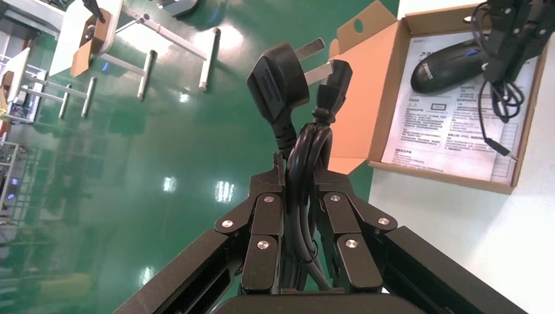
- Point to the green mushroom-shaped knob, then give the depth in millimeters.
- The camera can't see the green mushroom-shaped knob from here.
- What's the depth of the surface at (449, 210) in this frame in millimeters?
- 427 mm
